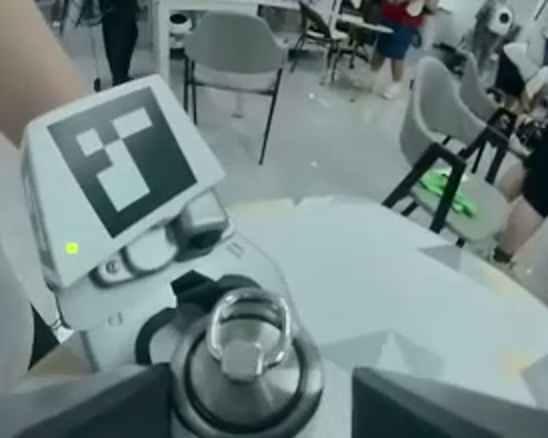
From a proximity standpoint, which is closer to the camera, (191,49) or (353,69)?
(191,49)

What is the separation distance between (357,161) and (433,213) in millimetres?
1015

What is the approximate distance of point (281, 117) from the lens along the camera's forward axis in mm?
2054

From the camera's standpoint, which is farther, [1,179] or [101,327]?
[1,179]

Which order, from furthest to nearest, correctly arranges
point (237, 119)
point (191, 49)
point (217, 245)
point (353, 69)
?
point (353, 69) → point (237, 119) → point (191, 49) → point (217, 245)

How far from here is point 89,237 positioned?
104 mm

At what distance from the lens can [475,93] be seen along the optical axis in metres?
1.42

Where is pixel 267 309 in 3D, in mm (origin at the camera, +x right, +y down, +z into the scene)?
(-2, 32, 103)

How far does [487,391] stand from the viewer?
8.96 inches

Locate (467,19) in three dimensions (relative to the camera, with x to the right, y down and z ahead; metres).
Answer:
(2.917, -2.985, 3.607)

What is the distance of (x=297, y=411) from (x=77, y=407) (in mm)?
67

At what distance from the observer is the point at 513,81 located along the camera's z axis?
2.46 metres

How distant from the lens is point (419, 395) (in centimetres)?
6.7

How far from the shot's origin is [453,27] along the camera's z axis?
3.77 m

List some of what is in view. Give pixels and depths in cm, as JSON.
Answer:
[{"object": "lid", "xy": [245, 377], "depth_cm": 8.4}]

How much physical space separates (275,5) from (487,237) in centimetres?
283.1

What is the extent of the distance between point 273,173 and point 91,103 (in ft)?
4.92

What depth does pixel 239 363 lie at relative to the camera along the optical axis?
3.40 inches
